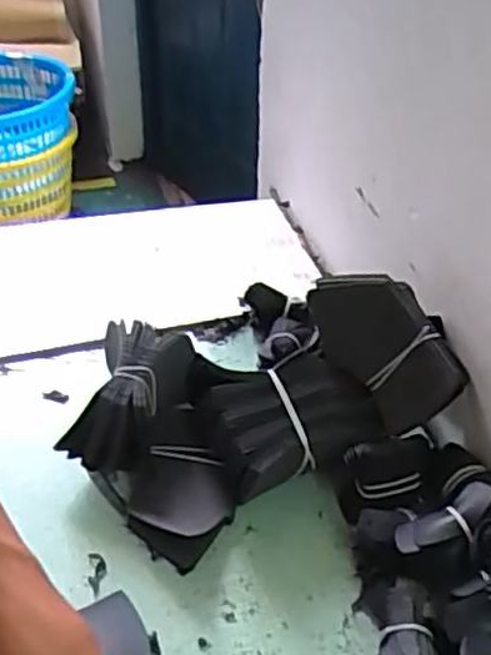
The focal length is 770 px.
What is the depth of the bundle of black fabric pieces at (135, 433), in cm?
65.3
